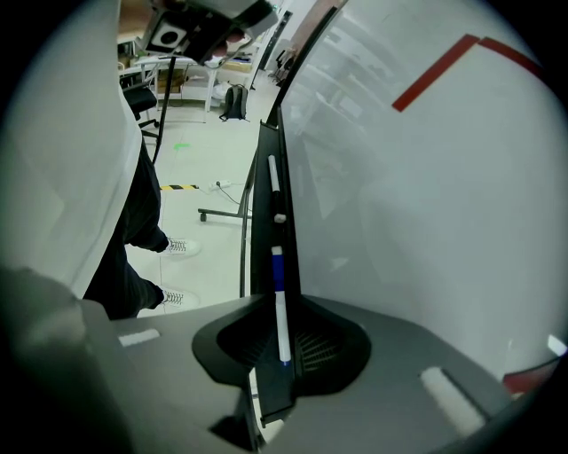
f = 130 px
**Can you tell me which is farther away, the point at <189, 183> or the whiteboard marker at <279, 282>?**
point at <189, 183>

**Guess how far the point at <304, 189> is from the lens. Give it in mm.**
139

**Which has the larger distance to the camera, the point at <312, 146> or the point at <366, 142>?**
point at <312, 146>

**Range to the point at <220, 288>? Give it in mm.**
795

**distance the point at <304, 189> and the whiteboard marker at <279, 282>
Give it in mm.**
97

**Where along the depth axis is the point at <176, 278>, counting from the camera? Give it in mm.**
703

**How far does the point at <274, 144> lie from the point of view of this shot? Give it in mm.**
218

